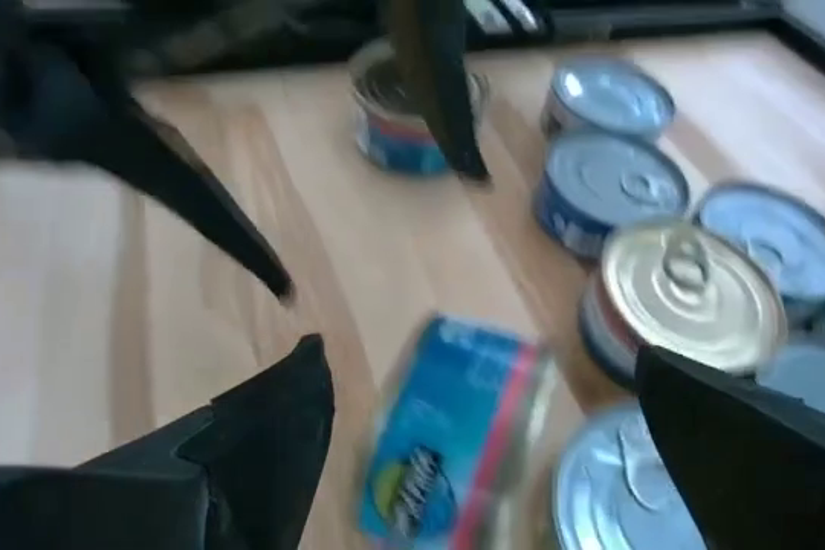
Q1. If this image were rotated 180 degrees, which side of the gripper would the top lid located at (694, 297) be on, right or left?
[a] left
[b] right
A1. [a]

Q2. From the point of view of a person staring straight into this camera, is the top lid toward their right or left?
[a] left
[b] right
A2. [a]

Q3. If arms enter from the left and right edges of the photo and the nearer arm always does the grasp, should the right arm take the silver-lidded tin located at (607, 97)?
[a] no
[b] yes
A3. [b]

